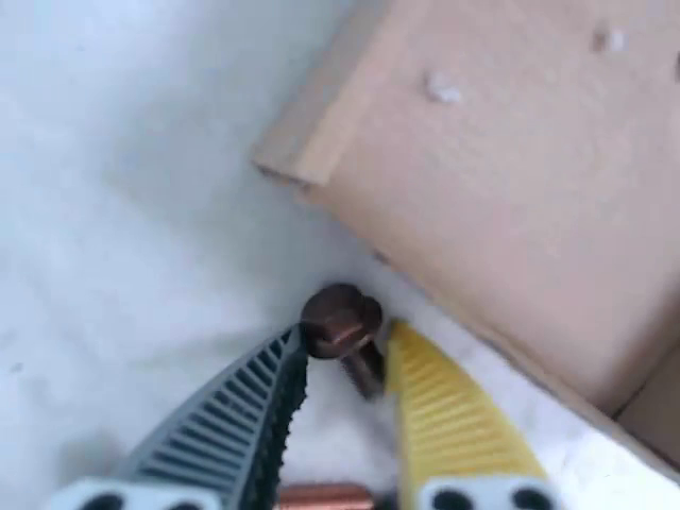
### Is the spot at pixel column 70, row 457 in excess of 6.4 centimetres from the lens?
Yes.

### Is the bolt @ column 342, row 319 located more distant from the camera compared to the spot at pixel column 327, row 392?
No.

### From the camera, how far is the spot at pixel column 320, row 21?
11.3 centimetres.

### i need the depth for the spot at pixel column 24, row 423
12.5 centimetres.

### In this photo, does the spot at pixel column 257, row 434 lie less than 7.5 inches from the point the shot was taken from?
Yes.

